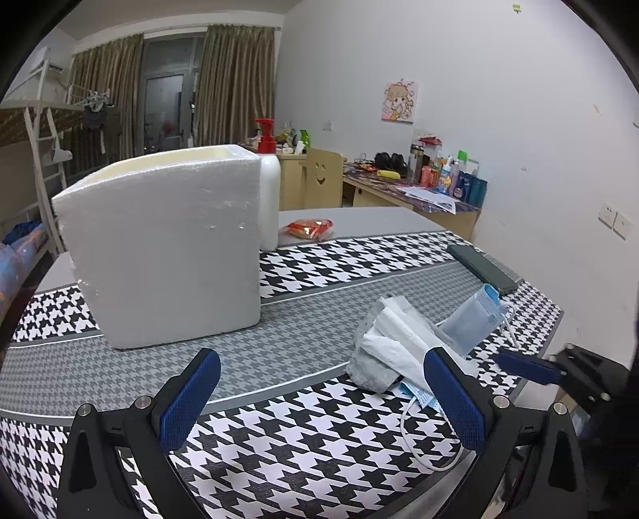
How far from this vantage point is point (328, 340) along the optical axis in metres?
0.236

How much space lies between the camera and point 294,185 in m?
1.789

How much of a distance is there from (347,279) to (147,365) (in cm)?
26.3

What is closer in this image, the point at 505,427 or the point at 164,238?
the point at 505,427

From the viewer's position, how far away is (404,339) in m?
0.186

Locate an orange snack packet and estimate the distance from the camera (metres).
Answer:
(310, 228), 0.415 metres

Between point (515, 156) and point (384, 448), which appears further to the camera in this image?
point (515, 156)

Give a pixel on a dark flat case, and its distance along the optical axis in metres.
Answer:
[481, 268], 0.387 metres

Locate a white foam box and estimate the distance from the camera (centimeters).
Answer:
[168,248], 15.6 centimeters

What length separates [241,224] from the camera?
0.574 ft

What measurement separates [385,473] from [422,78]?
1.746 metres

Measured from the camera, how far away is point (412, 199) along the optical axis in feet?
2.714

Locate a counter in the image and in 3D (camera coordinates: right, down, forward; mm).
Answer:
(320, 451), at (-1, 123, 142)

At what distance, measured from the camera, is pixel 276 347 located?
221 millimetres

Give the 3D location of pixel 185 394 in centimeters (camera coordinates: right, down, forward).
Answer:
(-5.0, 4.3, 7.3)

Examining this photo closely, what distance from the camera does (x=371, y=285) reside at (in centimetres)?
32.7

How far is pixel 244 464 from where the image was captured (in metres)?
0.126

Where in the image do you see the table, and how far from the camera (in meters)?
[280, 331], 0.240 meters

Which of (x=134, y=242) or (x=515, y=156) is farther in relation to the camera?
(x=515, y=156)

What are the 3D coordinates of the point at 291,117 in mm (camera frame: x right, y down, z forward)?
(-375, -2033, 2621)

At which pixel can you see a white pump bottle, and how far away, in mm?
(268, 188), 319 mm

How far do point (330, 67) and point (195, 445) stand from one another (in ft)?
8.872

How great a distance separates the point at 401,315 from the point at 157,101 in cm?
411.6
